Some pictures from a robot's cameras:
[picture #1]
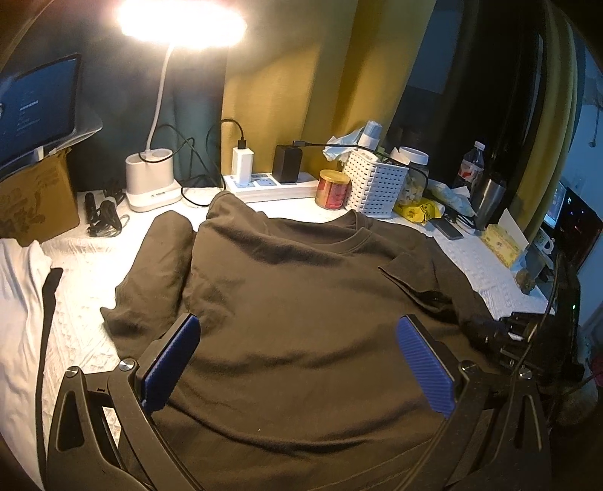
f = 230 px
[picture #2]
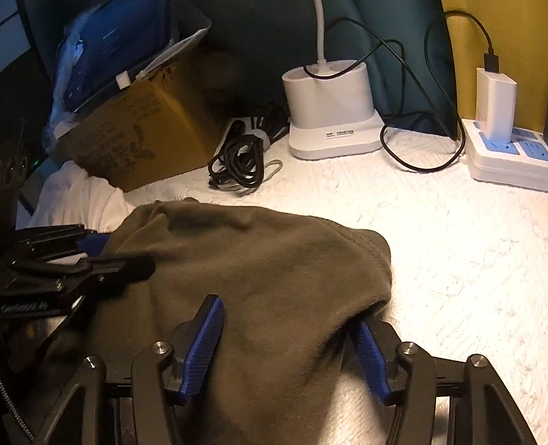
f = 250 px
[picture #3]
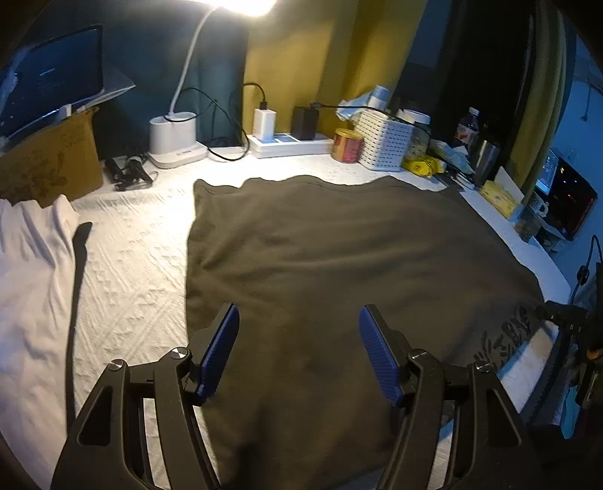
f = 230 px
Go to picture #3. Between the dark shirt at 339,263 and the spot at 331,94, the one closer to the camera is the dark shirt at 339,263.
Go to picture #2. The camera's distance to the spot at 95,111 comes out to 21 cm.
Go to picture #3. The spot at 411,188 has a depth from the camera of 37 cm.
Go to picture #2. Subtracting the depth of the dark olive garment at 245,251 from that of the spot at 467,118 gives 4 cm.
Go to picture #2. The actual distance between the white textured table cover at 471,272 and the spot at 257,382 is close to 13 cm.
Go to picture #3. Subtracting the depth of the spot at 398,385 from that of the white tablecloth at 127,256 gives 12 cm.
